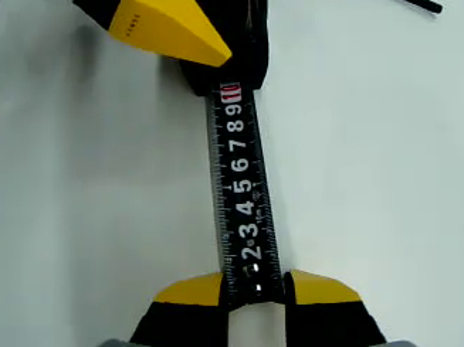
Q: How wide is the tape measure at x=253, y=276, for grasping purposes? Tell me briefly.
A: Best guess: 22 millimetres.
Q: Tell me how far into the scene the tape measure at x=253, y=276 sits, measured from the camera. Answer in a sentence.
A: It's about 108 millimetres away.
